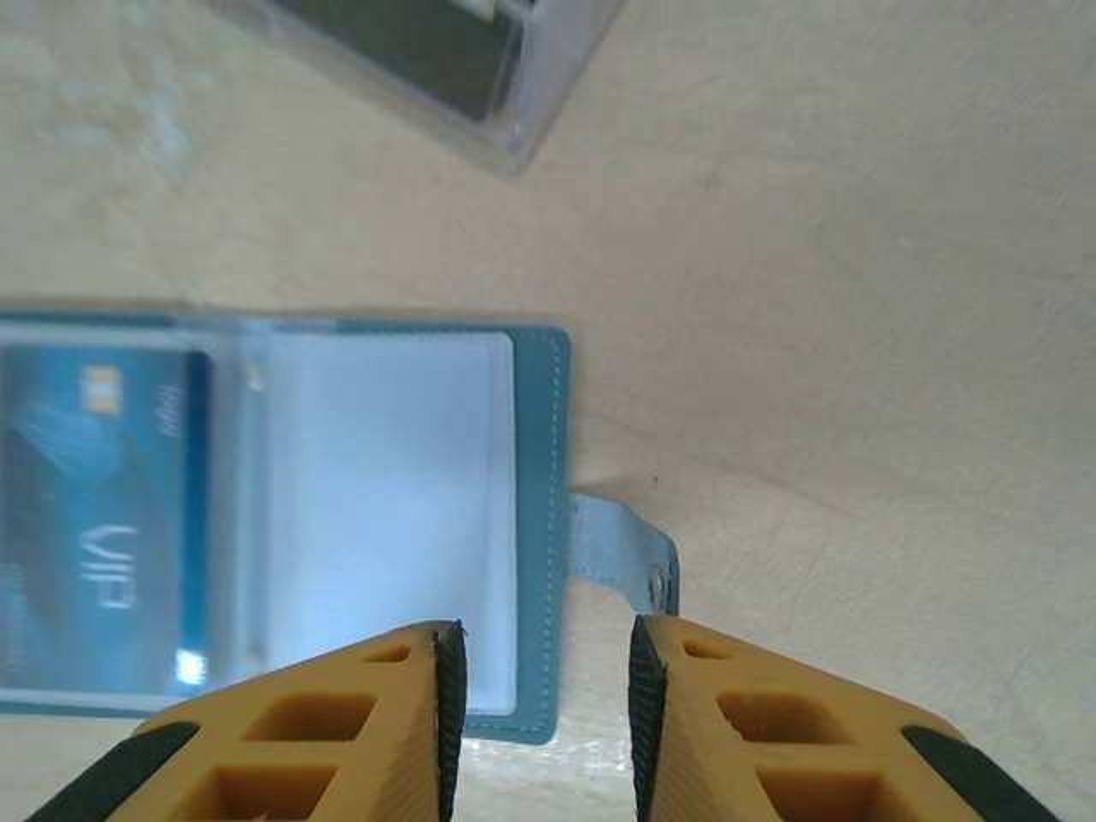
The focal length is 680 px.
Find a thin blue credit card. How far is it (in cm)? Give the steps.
Location: (105, 427)
Endpoints: (101, 691), (105, 349)
Apparent span = sqrt((105 - 101)^2 + (691 - 349)^2) = 342 px
Actual span ≈ 8.6 cm
Depth = focal length * actual span / apparent span = 680 * 8.6 / 342 = 17.1 cm
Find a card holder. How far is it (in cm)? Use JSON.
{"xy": [367, 483], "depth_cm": 16.8}
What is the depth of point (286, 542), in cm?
16.8
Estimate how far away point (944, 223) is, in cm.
16.9
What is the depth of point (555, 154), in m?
0.172
